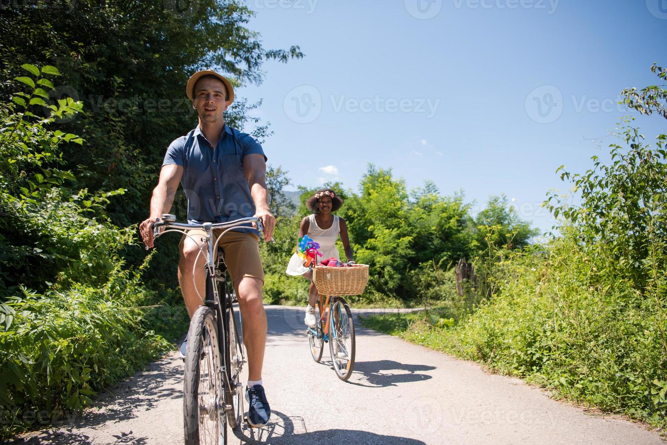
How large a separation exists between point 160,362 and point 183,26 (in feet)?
26.0

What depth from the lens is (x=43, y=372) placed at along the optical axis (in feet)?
10.3

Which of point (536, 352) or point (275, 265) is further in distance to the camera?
point (275, 265)

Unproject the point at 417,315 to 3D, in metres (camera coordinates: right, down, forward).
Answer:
(1.69, 1.87, 8.71)

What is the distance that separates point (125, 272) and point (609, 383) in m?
5.30

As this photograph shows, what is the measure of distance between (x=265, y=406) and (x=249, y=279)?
810 millimetres

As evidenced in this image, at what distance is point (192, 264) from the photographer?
2857mm

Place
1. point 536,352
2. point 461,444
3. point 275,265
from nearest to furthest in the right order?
1. point 461,444
2. point 536,352
3. point 275,265

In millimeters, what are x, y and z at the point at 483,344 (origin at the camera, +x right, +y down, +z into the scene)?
(1884, 1534, 5434)

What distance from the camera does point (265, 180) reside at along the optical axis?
3088 mm

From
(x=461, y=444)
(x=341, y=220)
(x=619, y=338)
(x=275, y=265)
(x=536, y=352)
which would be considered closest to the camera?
(x=461, y=444)

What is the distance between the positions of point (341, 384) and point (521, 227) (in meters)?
33.8

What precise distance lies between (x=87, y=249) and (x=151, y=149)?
5442mm

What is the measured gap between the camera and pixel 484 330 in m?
5.51

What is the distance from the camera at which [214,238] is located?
2951 mm

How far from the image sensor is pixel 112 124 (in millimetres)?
7648

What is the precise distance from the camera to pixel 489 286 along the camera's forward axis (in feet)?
25.0

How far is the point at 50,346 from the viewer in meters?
2.87

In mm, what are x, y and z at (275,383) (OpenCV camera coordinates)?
(-621, 1728, 4668)

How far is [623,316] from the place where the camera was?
4.13 meters

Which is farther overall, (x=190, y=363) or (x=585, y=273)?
(x=585, y=273)

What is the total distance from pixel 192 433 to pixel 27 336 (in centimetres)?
138
